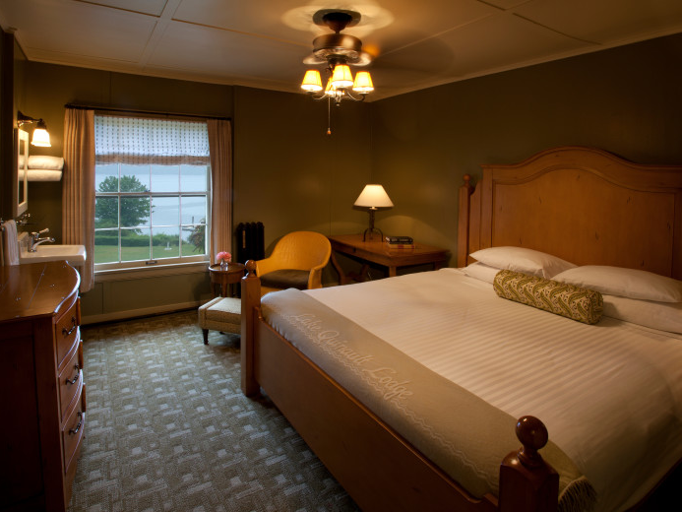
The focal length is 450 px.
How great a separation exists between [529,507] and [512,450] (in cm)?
24

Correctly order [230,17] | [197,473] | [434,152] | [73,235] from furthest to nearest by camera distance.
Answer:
[434,152], [73,235], [230,17], [197,473]

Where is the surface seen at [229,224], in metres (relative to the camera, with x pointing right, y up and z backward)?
(-1.17, 0.33, -4.66)

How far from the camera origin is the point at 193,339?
12.8ft

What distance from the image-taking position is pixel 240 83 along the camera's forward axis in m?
4.51

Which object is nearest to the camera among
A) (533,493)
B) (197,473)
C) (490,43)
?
(533,493)

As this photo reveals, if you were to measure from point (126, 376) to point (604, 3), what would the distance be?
3726mm

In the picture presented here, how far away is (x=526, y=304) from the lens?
2.89 m

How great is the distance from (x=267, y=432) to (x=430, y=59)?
118 inches

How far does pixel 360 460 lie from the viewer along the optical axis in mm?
1772

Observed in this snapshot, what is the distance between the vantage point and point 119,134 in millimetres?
4086

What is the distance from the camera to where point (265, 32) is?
118 inches

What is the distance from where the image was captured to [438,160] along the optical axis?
14.9 ft

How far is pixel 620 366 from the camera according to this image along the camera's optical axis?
1960mm

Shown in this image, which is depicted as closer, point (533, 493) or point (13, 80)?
point (533, 493)

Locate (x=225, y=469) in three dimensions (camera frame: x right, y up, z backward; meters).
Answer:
(-0.57, -1.06, -2.21)

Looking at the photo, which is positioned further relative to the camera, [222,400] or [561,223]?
[561,223]

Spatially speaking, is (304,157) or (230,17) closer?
(230,17)

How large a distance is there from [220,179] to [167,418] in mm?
2596

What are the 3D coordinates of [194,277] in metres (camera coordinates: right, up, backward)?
(-1.55, -0.22, -4.67)

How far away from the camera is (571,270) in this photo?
2.99m

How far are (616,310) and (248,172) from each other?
3516 mm

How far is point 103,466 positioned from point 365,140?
4327 mm
